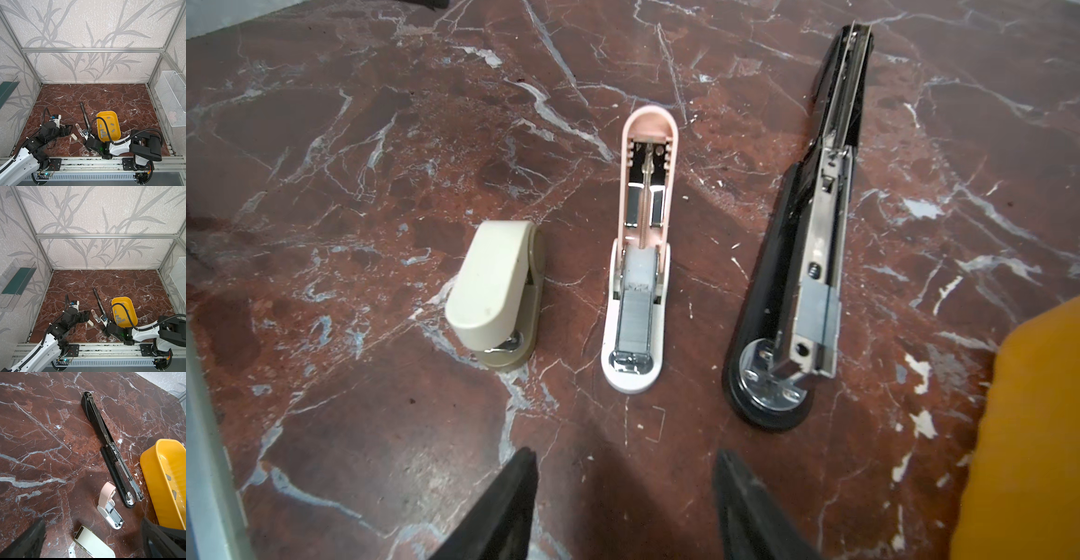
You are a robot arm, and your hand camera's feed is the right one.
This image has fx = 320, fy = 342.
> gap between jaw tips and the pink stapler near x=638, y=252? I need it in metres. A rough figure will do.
0.08 meters
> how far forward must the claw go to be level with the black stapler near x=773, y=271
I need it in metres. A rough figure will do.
0.08 meters
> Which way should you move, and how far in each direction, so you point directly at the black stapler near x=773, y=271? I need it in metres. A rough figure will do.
right by 0.08 meters, up by 0.02 meters
